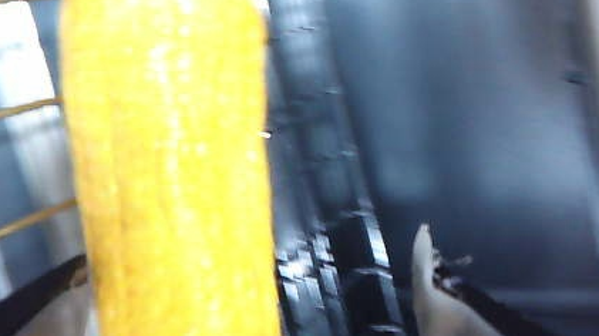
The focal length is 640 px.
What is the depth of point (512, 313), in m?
0.106
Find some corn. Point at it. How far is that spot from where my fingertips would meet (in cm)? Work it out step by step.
Where the fingertips would meet: at (256, 273), depth ≈ 13.4 cm
Corn: at (168, 167), depth ≈ 12.6 cm
Ahead = object depth - fingertip depth = 12.6 - 13.4 = -0.8 cm
Right of the fingertips ≈ -1.7 cm
Down from the fingertips ≈ -2.2 cm
Distance = sqrt(ahead^2 + right^2 + down^2) = sqrt((-0.8)^2 + (-1.7)^2 + (-2.2)^2) = 2.9 cm
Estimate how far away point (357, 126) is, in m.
0.280
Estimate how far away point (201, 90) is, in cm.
12.6
